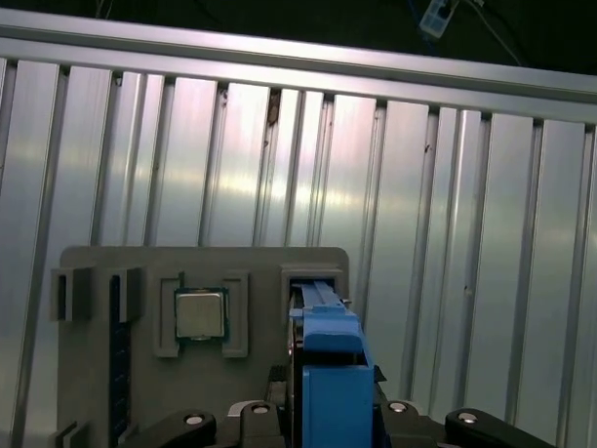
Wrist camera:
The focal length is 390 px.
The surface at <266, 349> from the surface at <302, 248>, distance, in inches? Approximately 3.0 in
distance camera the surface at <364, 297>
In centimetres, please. Approximately 28.4 cm
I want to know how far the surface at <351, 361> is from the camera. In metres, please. Approximately 0.116 m
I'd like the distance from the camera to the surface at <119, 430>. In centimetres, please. Approximately 25.4 cm
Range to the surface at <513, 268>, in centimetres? Approximately 28.7 cm
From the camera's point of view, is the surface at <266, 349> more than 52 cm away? No
